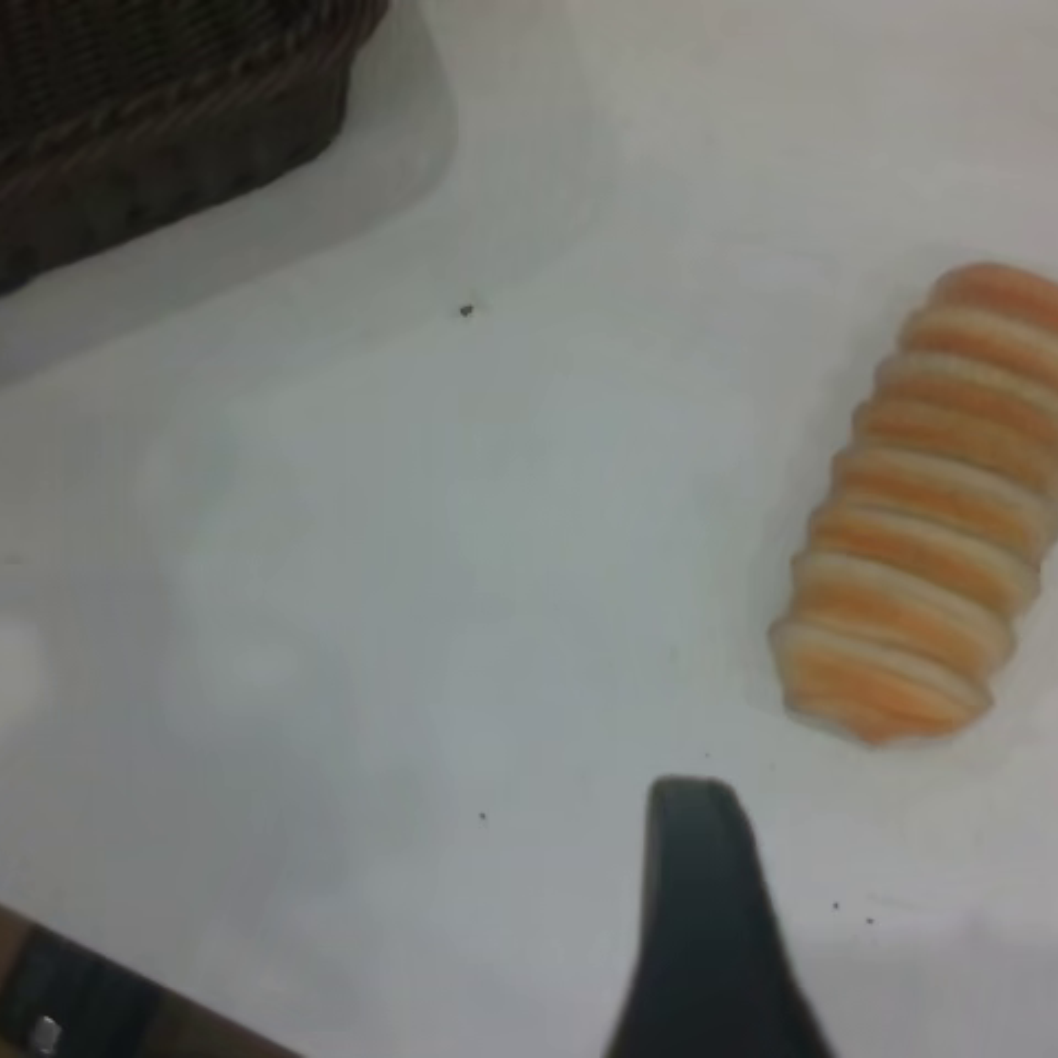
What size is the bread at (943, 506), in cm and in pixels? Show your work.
Actual size ≈ 14.5 cm
Edges: (852, 731), (1038, 275)
Size in the image = √((1038 - 852)² + (731 - 275)²) = 492 px
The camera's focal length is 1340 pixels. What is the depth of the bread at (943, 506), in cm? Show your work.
Distance from the camera = focal length × actual size / size in the image = 1340 × 14.5 / 492 = 39.5 cm
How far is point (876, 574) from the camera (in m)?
0.38
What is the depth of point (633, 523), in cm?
43.8
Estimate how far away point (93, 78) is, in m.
0.50
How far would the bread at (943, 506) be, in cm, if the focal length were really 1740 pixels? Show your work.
Distance from the camera = focal length × actual size / size in the image = 1740 × 14.5 / 492 = 51.3 cm
